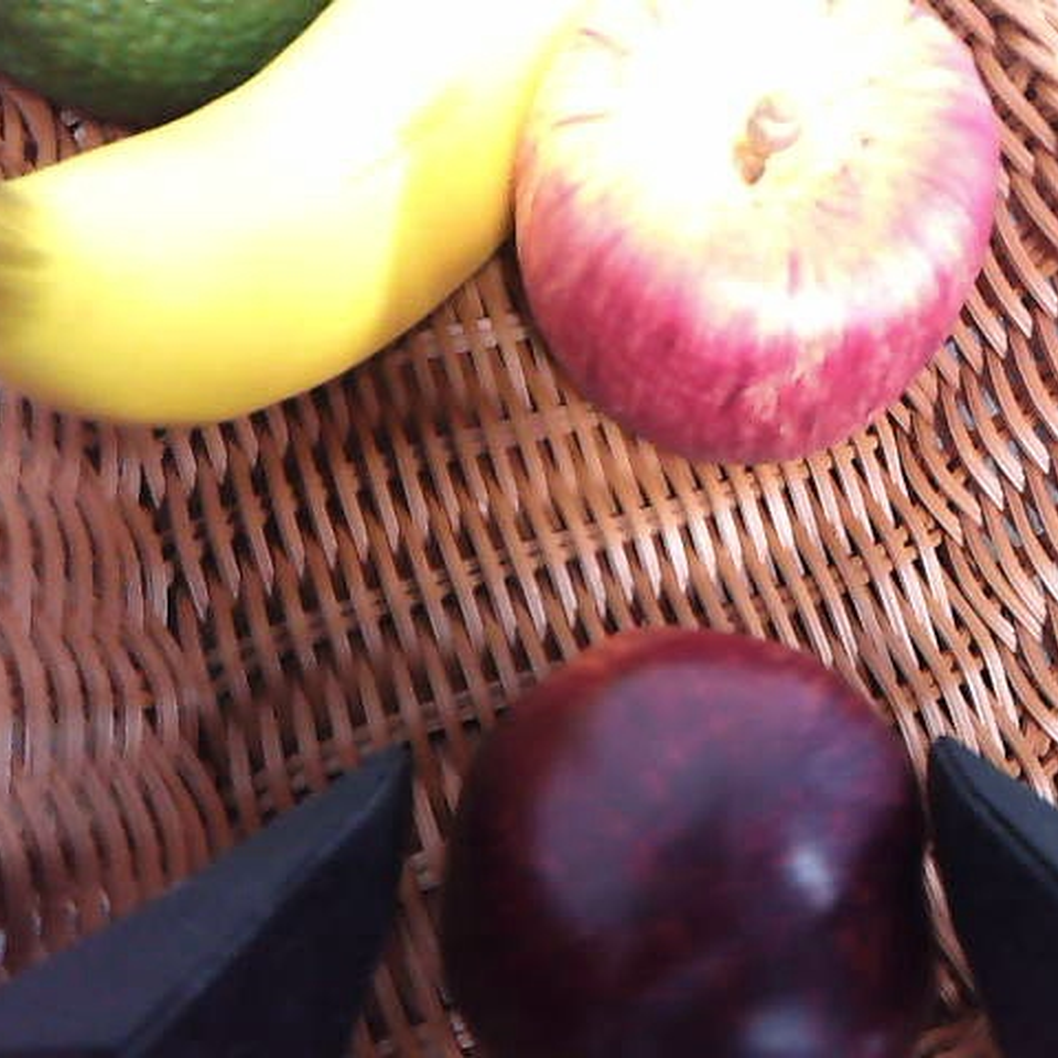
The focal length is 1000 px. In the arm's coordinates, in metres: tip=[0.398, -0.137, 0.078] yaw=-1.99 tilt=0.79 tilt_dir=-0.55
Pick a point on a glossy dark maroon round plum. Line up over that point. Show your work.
Glossy dark maroon round plum: at (691, 847)
Where the gripper would land: (681, 770)
Gap right in the image ≈ -0.001 m
Gap up in the image ≈ -0.012 m
Image right, in the arm's axes = (cos(yaw), sin(yaw)) = (cos(-1.99), sin(-1.99)) = (-0.407, -0.913)
Image up, in the arm's axes = (-sin(yaw), cos(yaw)) = (0.913, -0.407)
Move = gap right · image right + gap up · image up = -0.001 · (-0.407, -0.913) + (-0.012) · (0.913, -0.407) = (-0.011, 0.006) m
Target = tip + move = (0.398, -0.137) + (-0.011, 0.006) = (0.387, -0.131) m
Length of the move = √((-0.011)² + 0.006²) = 0.013 m
Lined up already (within 0.02 m)? 0.013 < 0.02, so yes
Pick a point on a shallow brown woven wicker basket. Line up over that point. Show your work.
Shallow brown woven wicker basket: at (679, 574)
Where the gripper would land: (681, 770)
Gap right in the image ≈ 0.005 m
Gap up in the image ≈ 0.042 m
Image right, in the arm's axes = (cos(yaw), sin(yaw)) = (cos(-1.99), sin(-1.99)) = (-0.407, -0.913)
Image up, in the arm's axes = (-sin(yaw), cos(yaw)) = (0.913, -0.407)
Move = gap right · image right + gap up · image up = 0.005 · (-0.407, -0.913) + 0.042 · (0.913, -0.407) = (0.036, -0.022) m
Target = tip + move = (0.398, -0.137) + (0.036, -0.022) = (0.434, -0.159) m
Length of the move = √(0.036² + (-0.022)²) = 0.042 m
Lined up already (within 0.02 m)? 0.042 ≥ 0.02, so no
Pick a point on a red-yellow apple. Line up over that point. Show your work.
Red-yellow apple: at (757, 210)
Where the gripper would land: (681, 770)
Gap right in the image ≈ 0.007 m
Gap up in the image ≈ 0.065 m
Image right, in the arm's axes = (cos(yaw), sin(yaw)) = (cos(-1.99), sin(-1.99)) = (-0.407, -0.913)
Image up, in the arm's axes = (-sin(yaw), cos(yaw)) = (0.913, -0.407)
Move = gap right · image right + gap up · image up = 0.007 · (-0.407, -0.913) + 0.065 · (0.913, -0.407) = (0.056, -0.033) m
Target = tip + move = (0.398, -0.137) + (0.056, -0.033) = (0.454, -0.170) m
Length of the move = √(0.056² + (-0.033)²) = 0.065 m
Lined up already (within 0.02 m)? 0.065 ≥ 0.02, so no
